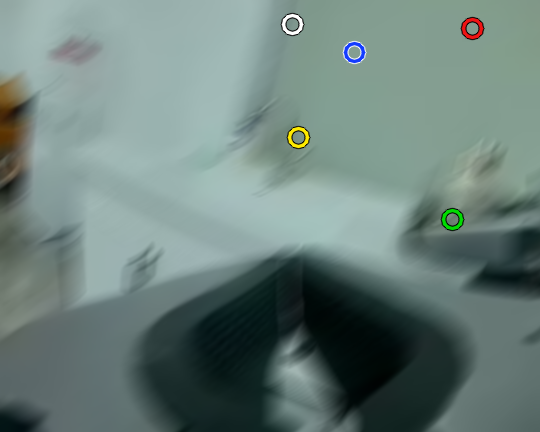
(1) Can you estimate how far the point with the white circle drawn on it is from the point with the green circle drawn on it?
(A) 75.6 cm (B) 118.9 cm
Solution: (B) 118.9 cm
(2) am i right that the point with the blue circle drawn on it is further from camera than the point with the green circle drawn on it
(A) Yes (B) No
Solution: (A) Yes
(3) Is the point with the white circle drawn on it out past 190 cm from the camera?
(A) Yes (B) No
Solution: (B) No
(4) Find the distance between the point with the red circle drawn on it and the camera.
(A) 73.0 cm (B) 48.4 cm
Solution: (A) 73.0 cm
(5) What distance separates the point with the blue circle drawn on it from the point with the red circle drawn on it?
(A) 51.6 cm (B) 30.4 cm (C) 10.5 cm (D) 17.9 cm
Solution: (A) 51.6 cm
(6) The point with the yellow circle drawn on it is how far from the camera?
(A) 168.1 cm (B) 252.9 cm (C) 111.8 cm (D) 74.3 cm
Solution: (C) 111.8 cm
